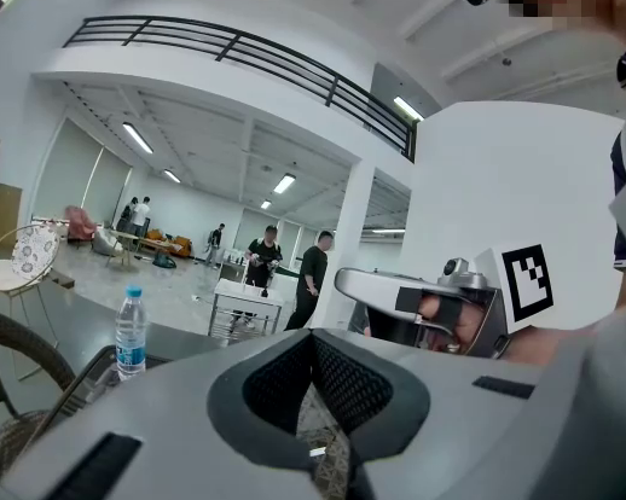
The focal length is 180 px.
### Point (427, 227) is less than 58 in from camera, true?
No.

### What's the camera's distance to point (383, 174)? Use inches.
About 84.0 in.

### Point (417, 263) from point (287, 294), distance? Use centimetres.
About 337.3 cm.

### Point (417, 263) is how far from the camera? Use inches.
About 81.2 in.

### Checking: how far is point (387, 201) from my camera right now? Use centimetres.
About 342.9 cm.

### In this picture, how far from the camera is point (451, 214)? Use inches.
About 70.0 in.

